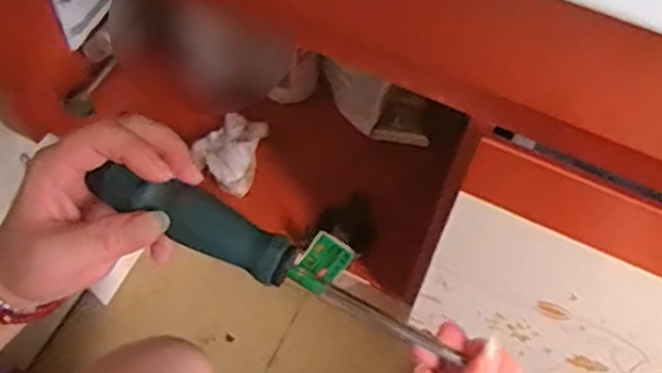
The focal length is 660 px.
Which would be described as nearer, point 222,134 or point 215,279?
point 222,134

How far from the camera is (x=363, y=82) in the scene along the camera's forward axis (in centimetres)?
62.7

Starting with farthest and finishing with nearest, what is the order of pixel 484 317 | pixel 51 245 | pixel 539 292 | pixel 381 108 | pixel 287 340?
pixel 287 340 > pixel 381 108 > pixel 484 317 > pixel 539 292 > pixel 51 245

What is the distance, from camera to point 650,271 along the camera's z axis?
1.100ft

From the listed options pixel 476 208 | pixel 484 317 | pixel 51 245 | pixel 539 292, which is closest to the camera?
pixel 51 245

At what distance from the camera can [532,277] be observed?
0.394 metres

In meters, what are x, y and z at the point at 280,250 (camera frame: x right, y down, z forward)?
(-0.024, 0.031, 0.319)

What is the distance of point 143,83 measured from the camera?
707 millimetres

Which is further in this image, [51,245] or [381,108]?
[381,108]

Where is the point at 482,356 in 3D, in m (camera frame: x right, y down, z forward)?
(0.070, 0.079, 0.307)

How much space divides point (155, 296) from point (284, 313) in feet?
0.670

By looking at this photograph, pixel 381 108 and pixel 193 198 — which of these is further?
pixel 381 108

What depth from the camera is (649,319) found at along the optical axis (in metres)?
0.372

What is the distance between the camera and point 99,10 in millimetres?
652

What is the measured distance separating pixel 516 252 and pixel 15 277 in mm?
267

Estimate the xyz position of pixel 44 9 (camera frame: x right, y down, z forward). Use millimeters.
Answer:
(-256, -158, 591)

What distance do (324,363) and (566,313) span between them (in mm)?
624

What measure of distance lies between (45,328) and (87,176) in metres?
0.754

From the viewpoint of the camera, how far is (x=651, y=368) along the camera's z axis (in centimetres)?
43.7

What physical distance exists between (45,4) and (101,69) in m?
0.105

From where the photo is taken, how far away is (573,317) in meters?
0.409

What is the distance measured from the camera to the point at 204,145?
62.6 cm

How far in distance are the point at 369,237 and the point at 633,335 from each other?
10.52 inches
